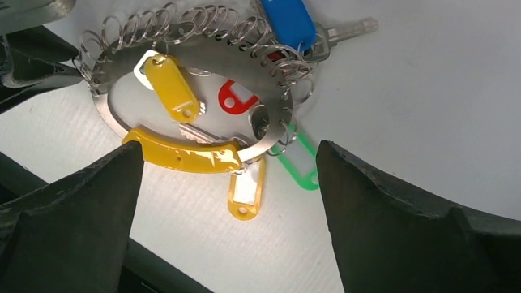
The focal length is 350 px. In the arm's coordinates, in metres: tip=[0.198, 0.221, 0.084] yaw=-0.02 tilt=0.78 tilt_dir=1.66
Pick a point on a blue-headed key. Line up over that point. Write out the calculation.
Blue-headed key: at (288, 15)
Where the gripper would land: (242, 119)
Error right in the picture: about 0.028 m
Error up in the picture: about 0.065 m
Picture right, in the arm's axes = (cos(yaw), sin(yaw)) = (cos(-0.02), sin(-0.02)) = (1.000, -0.020)
Picture up, in the arm's axes = (-sin(yaw), cos(yaw)) = (0.020, 1.000)
Move = error right * picture right + error up * picture up = 0.028 * (1.000, -0.020) + 0.065 * (0.020, 1.000) = (0.029, 0.064) m
Target = tip + move = (0.198, 0.221) + (0.029, 0.064) = (0.227, 0.285) m
Length of the move = sqrt(0.029^2 + 0.064^2) = 0.070 m
Already lined up (within 0.02 m)? 0.070 >= 0.02, so no
